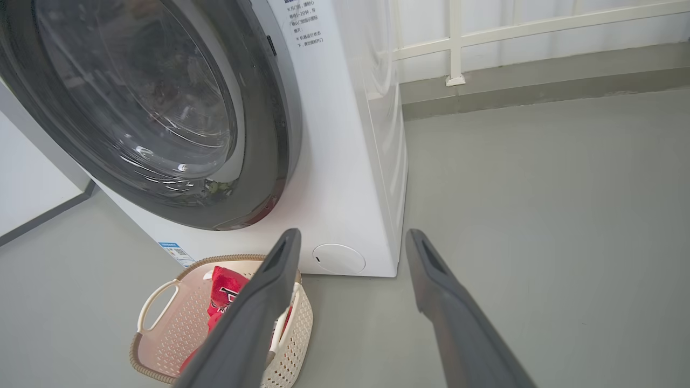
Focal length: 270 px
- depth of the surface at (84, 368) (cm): 52.7
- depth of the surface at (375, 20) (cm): 39.5
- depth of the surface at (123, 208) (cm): 54.3
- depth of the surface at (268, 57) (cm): 24.0
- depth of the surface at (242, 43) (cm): 23.5
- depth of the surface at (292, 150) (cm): 31.0
